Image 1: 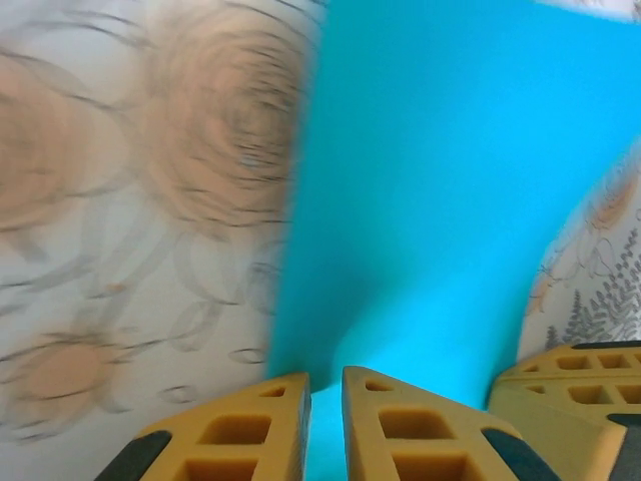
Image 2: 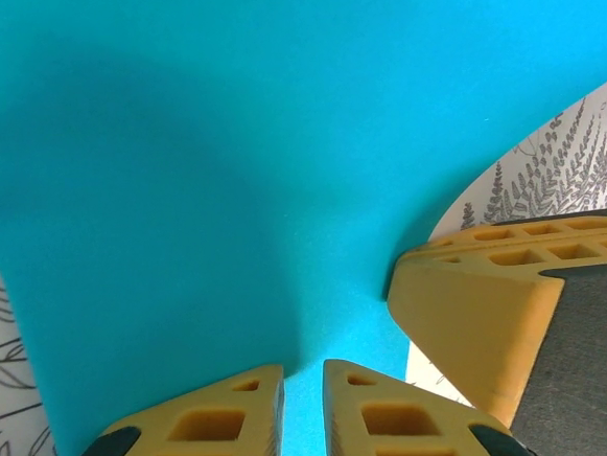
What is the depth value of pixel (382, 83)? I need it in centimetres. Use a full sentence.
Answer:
The camera is separated from pixel (382, 83) by 8.6 centimeters.
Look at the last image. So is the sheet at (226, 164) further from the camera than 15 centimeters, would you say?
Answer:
nope
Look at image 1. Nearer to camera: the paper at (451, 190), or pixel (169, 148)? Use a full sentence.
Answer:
Comparing the paper at (451, 190) and pixel (169, 148), the smaller distance from the camera belongs to pixel (169, 148).
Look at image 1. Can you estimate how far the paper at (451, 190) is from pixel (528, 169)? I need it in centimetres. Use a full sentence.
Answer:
The Euclidean distance from pixel (528, 169) to the paper at (451, 190) measures 3.4 centimeters.
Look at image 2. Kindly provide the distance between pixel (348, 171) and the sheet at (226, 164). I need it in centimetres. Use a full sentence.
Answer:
The real-world distance between pixel (348, 171) and the sheet at (226, 164) is approximately 2.9 centimeters.
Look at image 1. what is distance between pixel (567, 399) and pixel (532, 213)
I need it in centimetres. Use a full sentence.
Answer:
The estimated distance from pixel (532, 213) to pixel (567, 399) is 5.8 centimeters.
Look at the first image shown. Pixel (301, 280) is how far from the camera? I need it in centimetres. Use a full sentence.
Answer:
The camera sees pixel (301, 280) at a depth of 8.6 centimeters.
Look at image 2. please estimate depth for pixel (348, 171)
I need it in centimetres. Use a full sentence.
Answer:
The picture puts pixel (348, 171) at a depth of 8.7 centimeters.
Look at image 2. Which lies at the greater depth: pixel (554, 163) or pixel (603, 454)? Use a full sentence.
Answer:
From the camera's viewpoint, the farther of pixel (554, 163) and pixel (603, 454) is pixel (554, 163).
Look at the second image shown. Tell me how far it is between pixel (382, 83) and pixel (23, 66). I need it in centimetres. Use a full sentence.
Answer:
Measured point to point, pixel (382, 83) and pixel (23, 66) are 6.4 centimeters apart.
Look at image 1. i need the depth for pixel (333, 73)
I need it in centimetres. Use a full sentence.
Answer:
From where the picture was taken, pixel (333, 73) is about 7.7 centimeters away.
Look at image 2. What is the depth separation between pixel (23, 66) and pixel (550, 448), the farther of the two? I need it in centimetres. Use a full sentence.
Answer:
With pixel (23, 66) set to zero depth, pixel (550, 448) sits at 4.0 centimeters.
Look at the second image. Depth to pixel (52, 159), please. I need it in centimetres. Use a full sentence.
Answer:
The distance from the camera to pixel (52, 159) is 5.1 centimeters.
